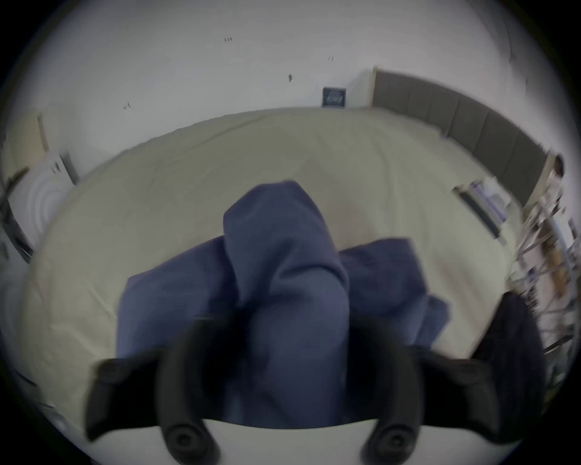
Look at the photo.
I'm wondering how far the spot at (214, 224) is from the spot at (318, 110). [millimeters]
652 mm
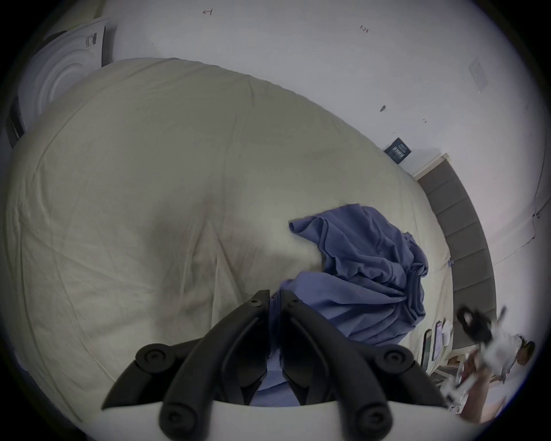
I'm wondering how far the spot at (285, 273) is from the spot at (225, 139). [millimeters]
247 mm
